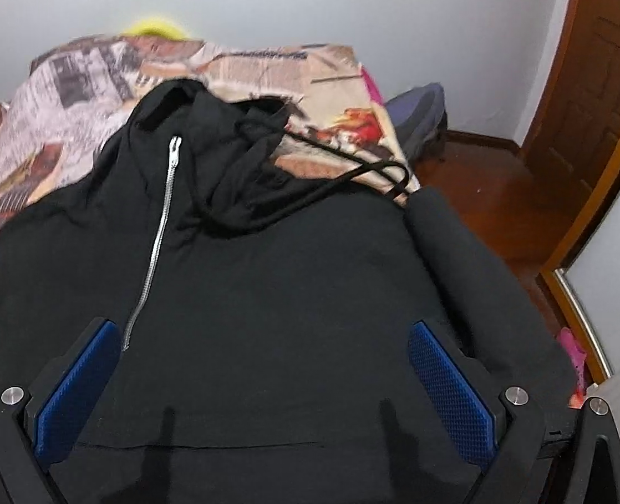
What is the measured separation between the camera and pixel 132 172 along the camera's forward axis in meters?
0.273

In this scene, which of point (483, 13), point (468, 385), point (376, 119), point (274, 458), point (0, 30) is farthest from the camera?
point (483, 13)

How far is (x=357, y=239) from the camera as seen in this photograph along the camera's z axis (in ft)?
0.839

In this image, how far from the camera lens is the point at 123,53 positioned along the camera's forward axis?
1.741 feet

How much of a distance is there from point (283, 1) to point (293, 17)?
8.1 cm

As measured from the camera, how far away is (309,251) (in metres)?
0.249

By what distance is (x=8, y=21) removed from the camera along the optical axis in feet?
2.498

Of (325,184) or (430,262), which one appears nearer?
(430,262)

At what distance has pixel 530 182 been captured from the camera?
165.1 cm

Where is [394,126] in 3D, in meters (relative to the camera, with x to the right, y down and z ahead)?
(0.364, -0.511, 1.327)

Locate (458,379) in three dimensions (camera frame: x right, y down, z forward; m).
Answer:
(0.042, 0.036, 0.084)

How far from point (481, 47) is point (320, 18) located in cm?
88.4

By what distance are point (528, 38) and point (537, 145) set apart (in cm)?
63.9

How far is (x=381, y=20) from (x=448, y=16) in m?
0.365

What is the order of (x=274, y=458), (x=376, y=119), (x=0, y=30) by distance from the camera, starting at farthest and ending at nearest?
(x=0, y=30), (x=376, y=119), (x=274, y=458)

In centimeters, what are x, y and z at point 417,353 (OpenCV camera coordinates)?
(3.8, 3.6, 11.3)

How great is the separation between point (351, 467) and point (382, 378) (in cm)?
5.4

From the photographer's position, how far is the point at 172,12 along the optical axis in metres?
1.031

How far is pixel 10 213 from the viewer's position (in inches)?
12.62

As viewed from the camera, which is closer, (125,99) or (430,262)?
(430,262)

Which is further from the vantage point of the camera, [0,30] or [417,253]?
[0,30]

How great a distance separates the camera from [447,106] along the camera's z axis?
1631mm

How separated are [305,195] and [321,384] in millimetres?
161
